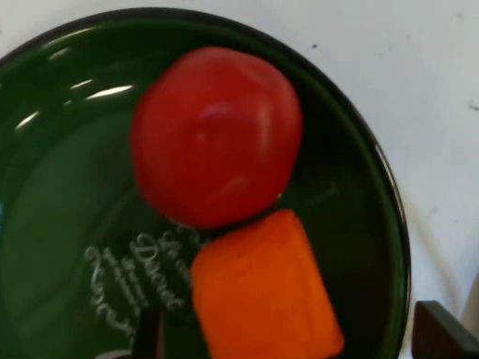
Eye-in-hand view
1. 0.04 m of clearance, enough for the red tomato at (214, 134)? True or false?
False
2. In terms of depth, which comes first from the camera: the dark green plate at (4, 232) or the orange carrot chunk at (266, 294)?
The orange carrot chunk, it seems.
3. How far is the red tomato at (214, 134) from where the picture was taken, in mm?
It's about 199 mm away.
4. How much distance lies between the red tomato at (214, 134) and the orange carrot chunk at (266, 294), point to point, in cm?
roughly 6.2 cm
